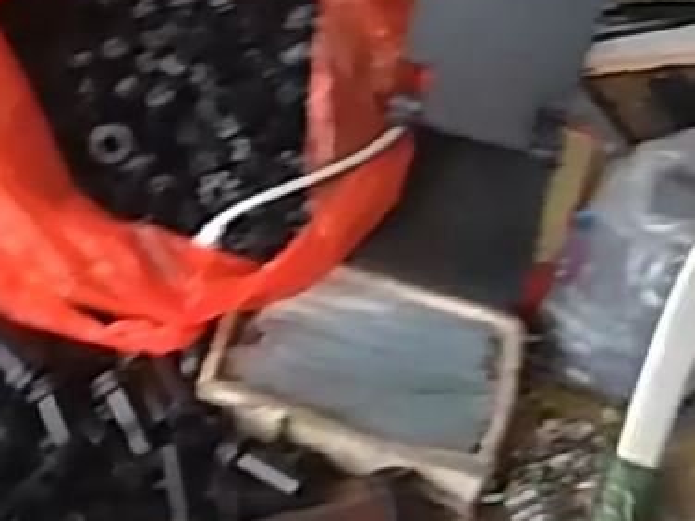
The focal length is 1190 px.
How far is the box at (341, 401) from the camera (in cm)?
52.2
